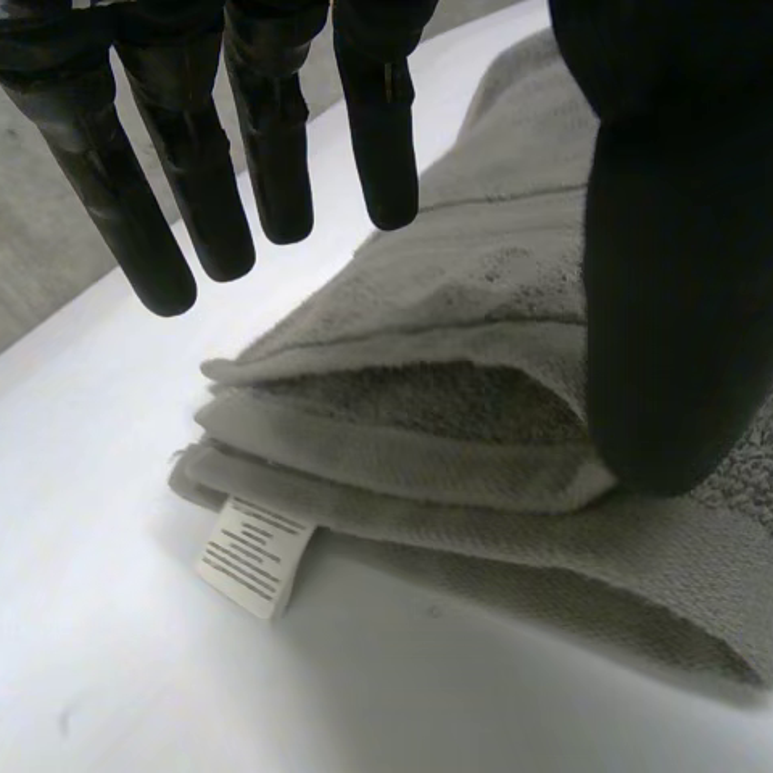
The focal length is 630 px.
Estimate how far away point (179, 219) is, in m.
0.70
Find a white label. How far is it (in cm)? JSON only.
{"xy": [250, 556], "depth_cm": 18.5}
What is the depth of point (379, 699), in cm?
14.0
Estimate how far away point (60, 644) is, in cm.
20.1
